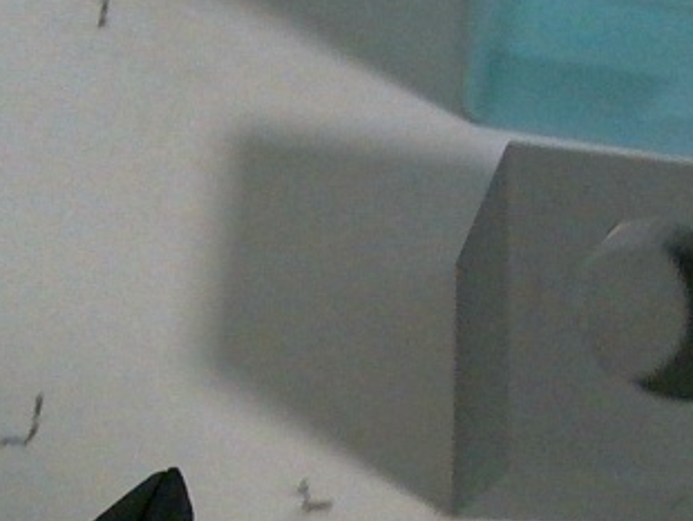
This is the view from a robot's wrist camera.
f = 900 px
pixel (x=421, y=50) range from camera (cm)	35.2
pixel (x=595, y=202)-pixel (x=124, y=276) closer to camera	pixel (x=595, y=202)
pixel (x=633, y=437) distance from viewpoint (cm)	20.9
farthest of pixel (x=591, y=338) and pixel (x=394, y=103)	pixel (x=394, y=103)
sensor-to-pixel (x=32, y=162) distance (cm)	32.1
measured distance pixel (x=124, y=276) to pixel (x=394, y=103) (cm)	11.8
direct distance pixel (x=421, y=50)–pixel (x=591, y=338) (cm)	16.1
